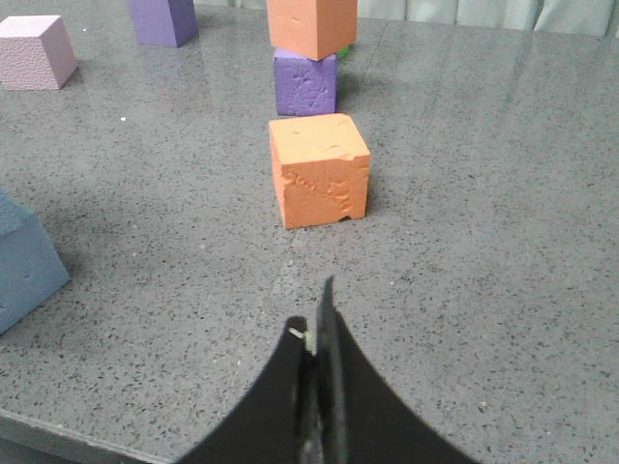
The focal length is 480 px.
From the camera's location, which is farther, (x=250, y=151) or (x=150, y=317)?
(x=250, y=151)

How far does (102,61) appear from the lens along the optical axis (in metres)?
0.59

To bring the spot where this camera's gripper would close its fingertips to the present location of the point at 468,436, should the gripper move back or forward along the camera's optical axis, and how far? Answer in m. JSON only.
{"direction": "forward", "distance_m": 0.125}

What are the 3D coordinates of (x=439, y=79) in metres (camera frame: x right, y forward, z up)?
(0.151, 0.542, 0.160)

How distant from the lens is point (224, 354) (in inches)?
10.97

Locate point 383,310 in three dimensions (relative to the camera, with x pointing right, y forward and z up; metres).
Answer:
(0.048, 0.300, -0.057)

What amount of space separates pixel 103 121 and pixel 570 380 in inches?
17.76

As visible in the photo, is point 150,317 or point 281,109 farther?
point 281,109

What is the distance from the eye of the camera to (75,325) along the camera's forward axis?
29.6cm

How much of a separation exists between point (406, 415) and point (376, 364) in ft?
0.68

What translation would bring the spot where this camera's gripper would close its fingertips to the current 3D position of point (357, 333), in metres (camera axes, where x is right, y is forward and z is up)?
(0.028, 0.171, -0.036)

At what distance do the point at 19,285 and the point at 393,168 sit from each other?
291 millimetres

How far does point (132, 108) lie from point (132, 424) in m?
0.35

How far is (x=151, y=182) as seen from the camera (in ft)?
1.33

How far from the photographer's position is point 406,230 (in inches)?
13.98

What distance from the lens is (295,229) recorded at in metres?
0.36

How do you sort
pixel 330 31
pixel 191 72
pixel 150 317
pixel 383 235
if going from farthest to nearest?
pixel 191 72
pixel 330 31
pixel 383 235
pixel 150 317

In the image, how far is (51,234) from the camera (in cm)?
35.8

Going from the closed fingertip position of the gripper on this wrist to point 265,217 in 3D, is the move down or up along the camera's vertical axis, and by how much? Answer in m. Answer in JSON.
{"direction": "up", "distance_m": 0.034}

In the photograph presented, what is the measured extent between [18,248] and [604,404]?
33.8 cm

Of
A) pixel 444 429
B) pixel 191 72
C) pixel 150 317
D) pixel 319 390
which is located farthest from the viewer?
pixel 191 72

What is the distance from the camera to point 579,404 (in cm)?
25.3

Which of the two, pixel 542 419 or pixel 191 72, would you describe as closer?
pixel 542 419

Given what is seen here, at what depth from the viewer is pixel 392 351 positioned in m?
0.28

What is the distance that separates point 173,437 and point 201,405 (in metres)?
0.02

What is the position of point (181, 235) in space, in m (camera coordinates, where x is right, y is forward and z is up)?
(-0.093, 0.355, -0.011)

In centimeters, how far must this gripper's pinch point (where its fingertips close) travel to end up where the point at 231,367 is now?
17.0
